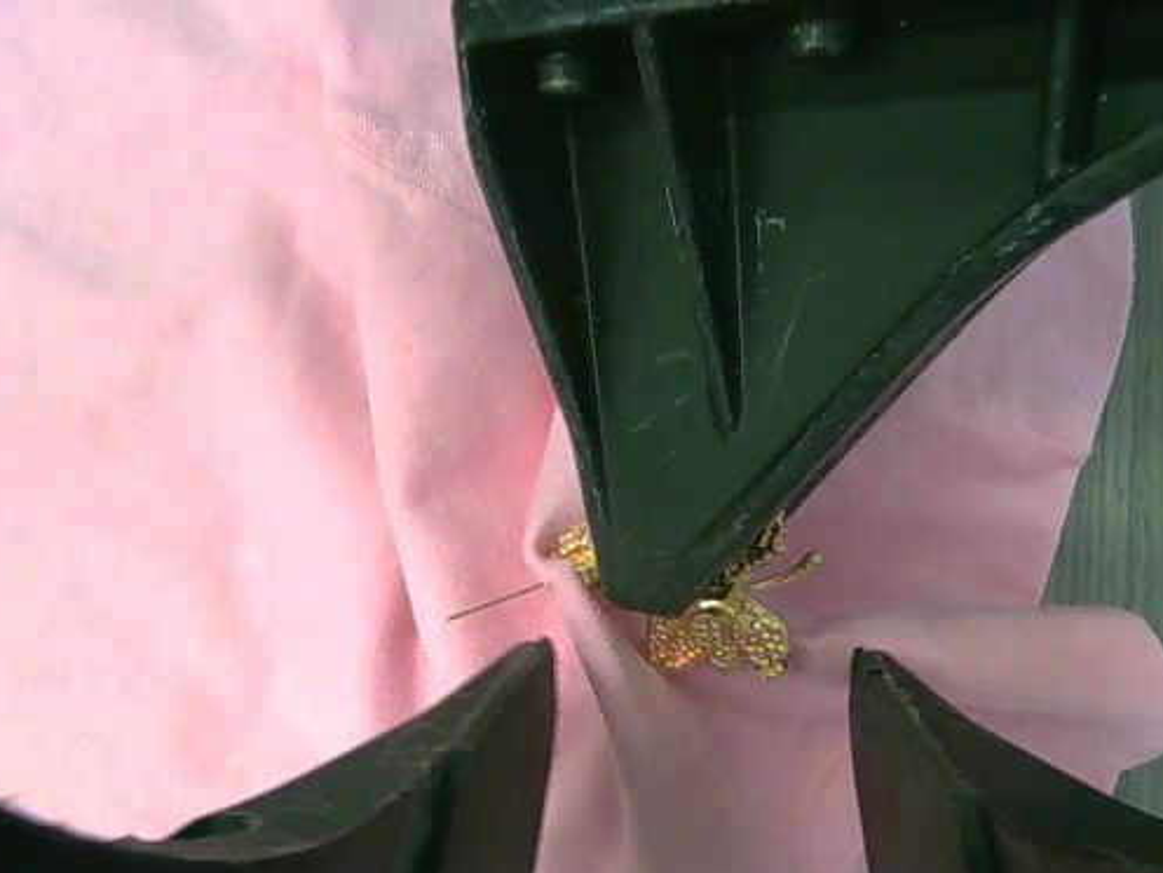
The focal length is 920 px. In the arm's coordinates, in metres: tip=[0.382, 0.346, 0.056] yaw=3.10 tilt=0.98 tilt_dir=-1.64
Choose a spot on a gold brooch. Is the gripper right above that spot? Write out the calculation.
Gold brooch: at (730, 632)
Spot straight below the gripper: (698, 672)
Gap right in the image ≈ 0.005 m
Gap up in the image ≈ 0.006 m
Image right, in the arm's axes = (cos(yaw), sin(yaw)) = (cos(3.10), sin(3.10)) = (-0.999, 0.042)
Image up, in the arm's axes = (-sin(yaw), cos(yaw)) = (-0.042, -0.999)
Move = gap right * image right + gap up * image up = 0.005 * (-0.999, 0.042) + 0.006 * (-0.042, -0.999) = (-0.005, -0.006) m
Goal = tip + move = (0.382, 0.346) + (-0.005, -0.006) = (0.377, 0.340) m
Distance to move = sqrt((-0.005)^2 + (-0.006)^2) = 0.008 m
Lined up (within 0.02 m)? 0.008 < 0.02, so yes
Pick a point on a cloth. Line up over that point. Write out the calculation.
Cloth: at (261, 423)
Spot straight below the gripper: (698, 672)
Gap right in the image ≈ -0.088 m
Gap up in the image ≈ 0.049 m
Image right, in the arm's axes = (cos(yaw), sin(yaw)) = (cos(3.10), sin(3.10)) = (-0.999, 0.042)
Image up, in the arm's axes = (-sin(yaw), cos(yaw)) = (-0.042, -0.999)
Move = gap right * image right + gap up * image up = -0.088 * (-0.999, 0.042) + 0.049 * (-0.042, -0.999) = (0.086, -0.053) m
Goal = tip + move = (0.382, 0.346) + (0.086, -0.053) = (0.468, 0.293) m
Distance to move = sqrt(0.086^2 + (-0.053)^2) = 0.101 m
Lined up to begin with (within 0.02 m)? 0.101 >= 0.02, so no
